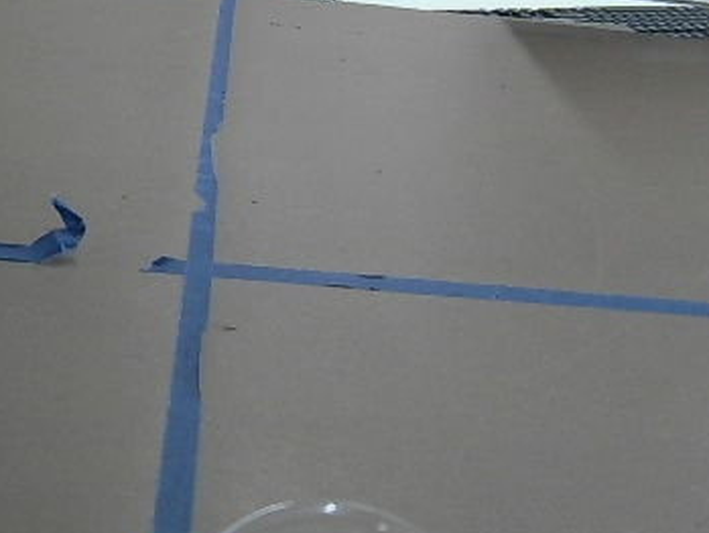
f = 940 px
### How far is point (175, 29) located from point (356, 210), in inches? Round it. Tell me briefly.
The distance from point (175, 29) to point (356, 210) is 10 in.

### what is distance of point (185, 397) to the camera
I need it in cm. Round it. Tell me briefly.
The range from the camera to point (185, 397) is 29 cm.

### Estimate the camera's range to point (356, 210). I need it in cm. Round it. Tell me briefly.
The distance between the lens and point (356, 210) is 41 cm.

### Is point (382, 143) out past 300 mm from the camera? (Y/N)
Y

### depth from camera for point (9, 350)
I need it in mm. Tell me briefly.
The z-distance from the camera to point (9, 350) is 291 mm.

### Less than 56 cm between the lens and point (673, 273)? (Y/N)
Y

